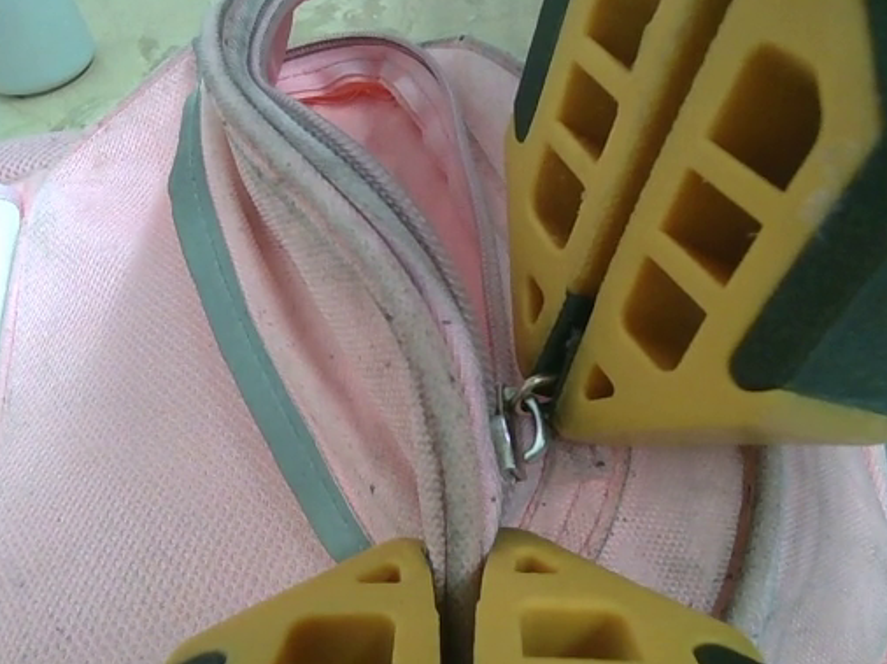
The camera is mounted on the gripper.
- the backpack at (106, 426) forward distance from tips along the gripper's pointing direction: 6.3 cm
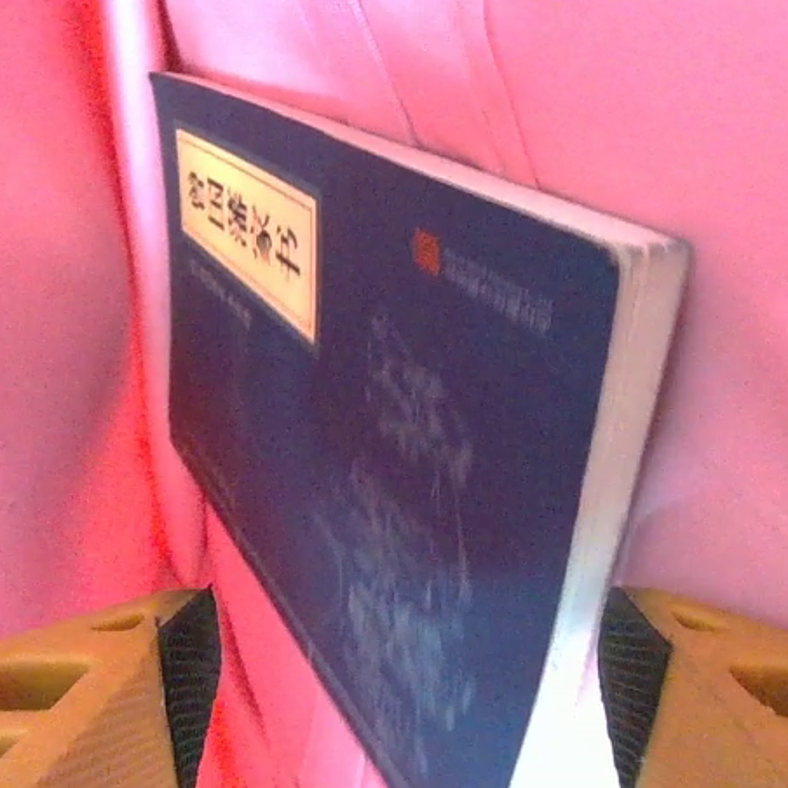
- the dark blue book at (393, 414) forward distance from tips along the gripper's pointing direction: 2.3 cm
